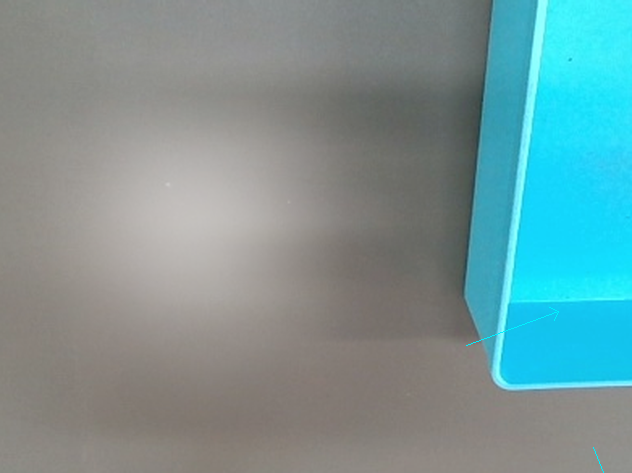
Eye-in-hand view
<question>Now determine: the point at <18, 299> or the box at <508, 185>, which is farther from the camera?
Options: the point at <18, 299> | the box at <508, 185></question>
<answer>the point at <18, 299></answer>
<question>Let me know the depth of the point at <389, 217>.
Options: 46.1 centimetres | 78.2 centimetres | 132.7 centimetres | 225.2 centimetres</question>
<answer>46.1 centimetres</answer>
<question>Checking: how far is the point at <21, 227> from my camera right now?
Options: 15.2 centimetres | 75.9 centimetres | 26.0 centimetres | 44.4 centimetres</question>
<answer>44.4 centimetres</answer>
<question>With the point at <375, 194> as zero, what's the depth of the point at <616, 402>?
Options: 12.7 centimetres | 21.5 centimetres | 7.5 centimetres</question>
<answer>7.5 centimetres</answer>
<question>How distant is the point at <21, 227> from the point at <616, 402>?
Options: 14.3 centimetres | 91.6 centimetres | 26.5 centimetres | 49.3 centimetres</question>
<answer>49.3 centimetres</answer>
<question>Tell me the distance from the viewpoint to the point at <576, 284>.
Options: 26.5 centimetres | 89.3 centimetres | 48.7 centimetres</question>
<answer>48.7 centimetres</answer>
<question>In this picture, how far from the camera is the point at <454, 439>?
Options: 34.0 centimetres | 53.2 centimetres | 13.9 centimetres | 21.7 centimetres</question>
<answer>53.2 centimetres</answer>
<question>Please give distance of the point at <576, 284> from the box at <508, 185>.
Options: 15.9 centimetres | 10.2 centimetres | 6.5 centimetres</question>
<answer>15.9 centimetres</answer>
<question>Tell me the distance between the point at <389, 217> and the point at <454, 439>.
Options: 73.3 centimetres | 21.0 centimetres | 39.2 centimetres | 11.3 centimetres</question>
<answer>21.0 centimetres</answer>
